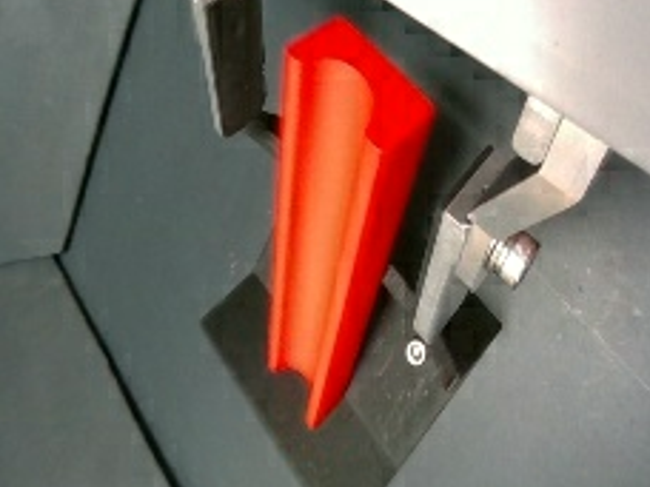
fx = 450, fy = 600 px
The z-distance from the camera to the red board seen at (354, 132) is 13.3 centimetres.
The longest side of the red board seen at (354, 132) is approximately 14.5 centimetres.
